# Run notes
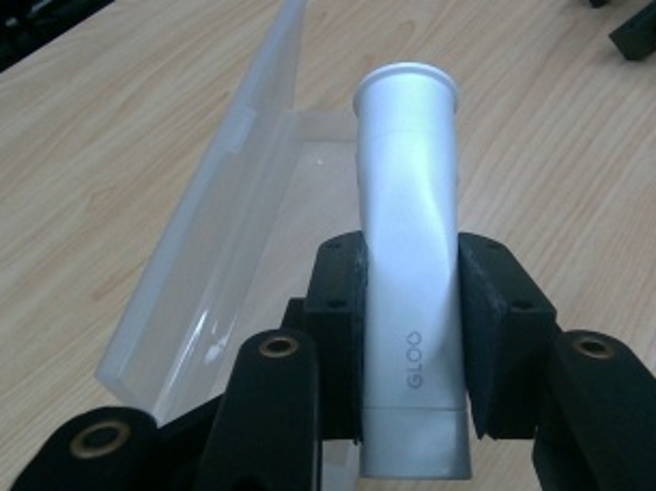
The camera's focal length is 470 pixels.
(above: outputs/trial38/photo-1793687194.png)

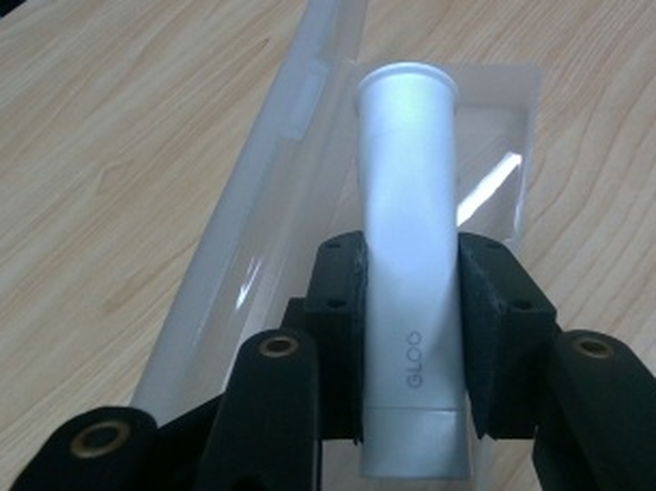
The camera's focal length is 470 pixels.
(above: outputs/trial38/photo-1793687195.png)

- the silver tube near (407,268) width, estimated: 1.8 centimetres.
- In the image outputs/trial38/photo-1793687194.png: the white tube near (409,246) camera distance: 9.6 centimetres.
